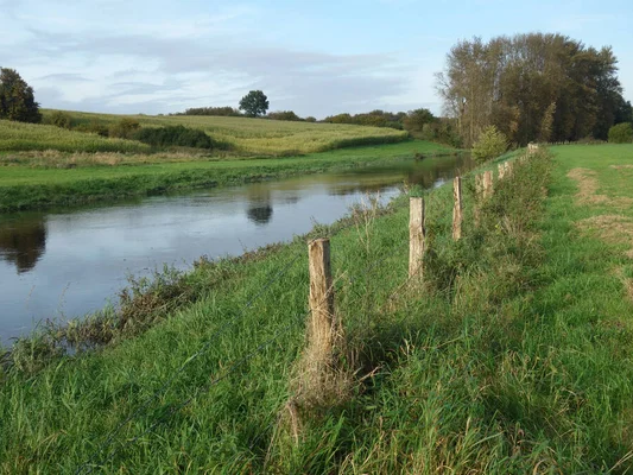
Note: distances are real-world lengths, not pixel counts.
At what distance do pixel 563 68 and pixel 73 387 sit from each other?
6913 centimetres

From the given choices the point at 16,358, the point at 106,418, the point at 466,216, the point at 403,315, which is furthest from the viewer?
the point at 466,216

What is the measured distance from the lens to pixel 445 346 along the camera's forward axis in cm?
441

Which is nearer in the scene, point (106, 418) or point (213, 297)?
point (106, 418)

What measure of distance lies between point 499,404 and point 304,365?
1.35 m

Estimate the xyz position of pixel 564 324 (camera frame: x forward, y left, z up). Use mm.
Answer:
(5244, -2321, -816)

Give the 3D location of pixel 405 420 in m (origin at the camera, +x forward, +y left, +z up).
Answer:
(3.46, -0.55, -1.14)

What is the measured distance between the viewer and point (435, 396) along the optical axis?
136 inches

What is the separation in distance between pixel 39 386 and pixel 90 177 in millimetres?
23539

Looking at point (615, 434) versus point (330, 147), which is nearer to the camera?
point (615, 434)

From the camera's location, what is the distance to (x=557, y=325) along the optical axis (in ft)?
17.2

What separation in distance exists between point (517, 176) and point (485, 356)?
13463mm

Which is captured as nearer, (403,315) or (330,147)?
(403,315)

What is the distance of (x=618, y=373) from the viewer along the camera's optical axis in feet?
14.1

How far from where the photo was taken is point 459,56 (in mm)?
56833

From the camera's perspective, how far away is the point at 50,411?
4319mm

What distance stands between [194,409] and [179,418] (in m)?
0.11

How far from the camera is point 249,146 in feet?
181

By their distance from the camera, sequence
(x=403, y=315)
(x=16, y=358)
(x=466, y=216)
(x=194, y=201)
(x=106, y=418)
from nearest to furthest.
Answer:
(x=106, y=418), (x=403, y=315), (x=16, y=358), (x=466, y=216), (x=194, y=201)

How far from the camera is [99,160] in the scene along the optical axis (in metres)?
32.9

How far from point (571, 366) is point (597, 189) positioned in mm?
14024

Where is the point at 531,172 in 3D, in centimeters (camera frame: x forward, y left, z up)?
(1862, -714, 215)

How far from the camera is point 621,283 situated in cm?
653
